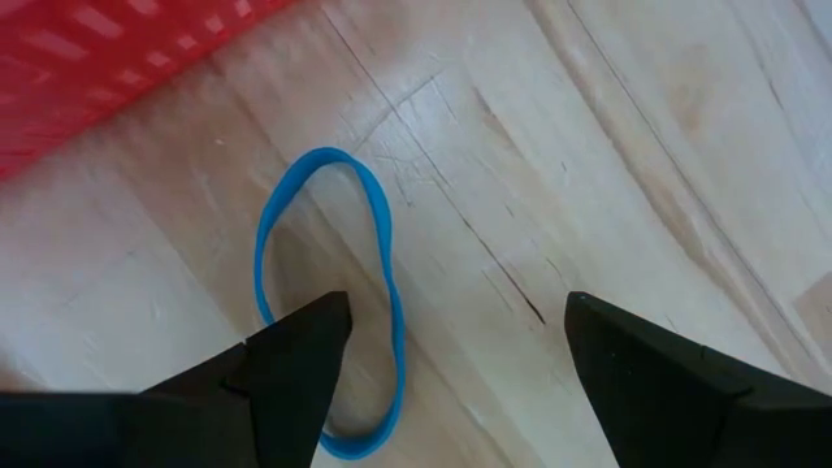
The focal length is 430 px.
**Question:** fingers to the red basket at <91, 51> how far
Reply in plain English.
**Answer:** Measured at the fingertips, my distance to the red basket at <91, 51> is 0.091 metres.

